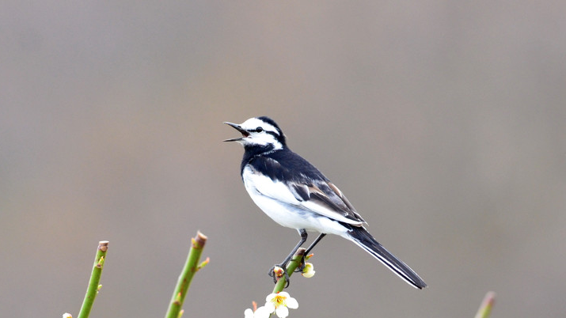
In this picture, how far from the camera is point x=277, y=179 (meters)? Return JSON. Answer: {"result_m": 0.796}
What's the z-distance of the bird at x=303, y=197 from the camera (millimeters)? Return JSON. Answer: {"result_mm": 772}
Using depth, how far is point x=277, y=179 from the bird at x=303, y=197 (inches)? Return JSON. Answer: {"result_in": 1.3}
